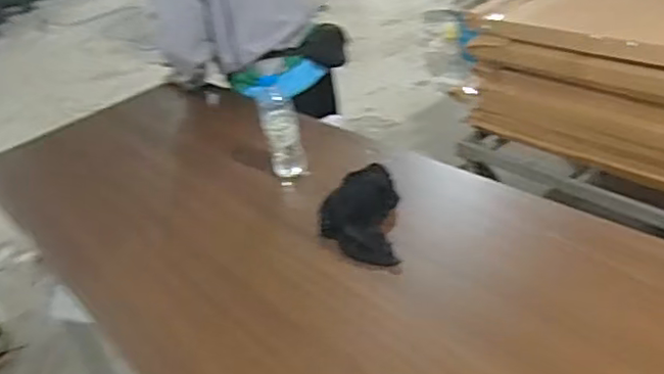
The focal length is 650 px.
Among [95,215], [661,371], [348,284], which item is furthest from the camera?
[95,215]

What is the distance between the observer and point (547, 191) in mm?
2384

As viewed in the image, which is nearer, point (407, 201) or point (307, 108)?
point (407, 201)

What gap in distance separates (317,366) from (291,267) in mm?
249

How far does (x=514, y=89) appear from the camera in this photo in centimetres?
231.9

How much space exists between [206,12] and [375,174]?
782mm

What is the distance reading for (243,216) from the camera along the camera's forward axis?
128.9 cm

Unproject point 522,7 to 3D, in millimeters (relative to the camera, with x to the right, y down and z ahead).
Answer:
(785, -739, 2679)

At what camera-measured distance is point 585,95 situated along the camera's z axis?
2.182m

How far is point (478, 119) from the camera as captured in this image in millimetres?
2453

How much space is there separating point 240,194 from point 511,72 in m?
1.332

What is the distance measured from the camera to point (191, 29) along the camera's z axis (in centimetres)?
173.5

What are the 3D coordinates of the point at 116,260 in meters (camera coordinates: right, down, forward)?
(-0.400, 0.136, 1.209)

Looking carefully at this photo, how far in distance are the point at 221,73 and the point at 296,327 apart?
1058 mm

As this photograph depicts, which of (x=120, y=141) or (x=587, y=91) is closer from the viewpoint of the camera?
(x=120, y=141)

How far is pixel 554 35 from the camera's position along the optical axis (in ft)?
7.121

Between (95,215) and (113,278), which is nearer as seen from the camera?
(113,278)

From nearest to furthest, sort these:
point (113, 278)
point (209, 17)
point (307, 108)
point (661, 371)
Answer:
1. point (661, 371)
2. point (113, 278)
3. point (209, 17)
4. point (307, 108)

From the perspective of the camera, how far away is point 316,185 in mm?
1357

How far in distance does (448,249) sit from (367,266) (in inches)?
5.42

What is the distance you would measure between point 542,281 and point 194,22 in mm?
1179

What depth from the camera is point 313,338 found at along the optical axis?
0.938m

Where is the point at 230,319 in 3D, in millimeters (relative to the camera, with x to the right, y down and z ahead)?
(-158, 205, 1009)
